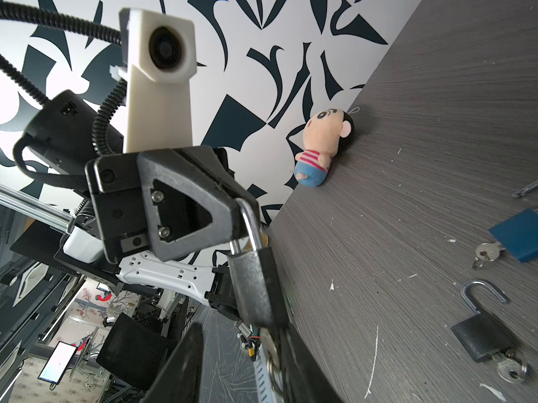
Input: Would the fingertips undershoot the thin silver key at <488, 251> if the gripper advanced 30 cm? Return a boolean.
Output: False
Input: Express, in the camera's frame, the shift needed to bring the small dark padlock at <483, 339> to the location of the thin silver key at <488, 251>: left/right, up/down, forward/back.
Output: Right: 3.3 cm, up: 6.8 cm, forward: 2.7 cm.
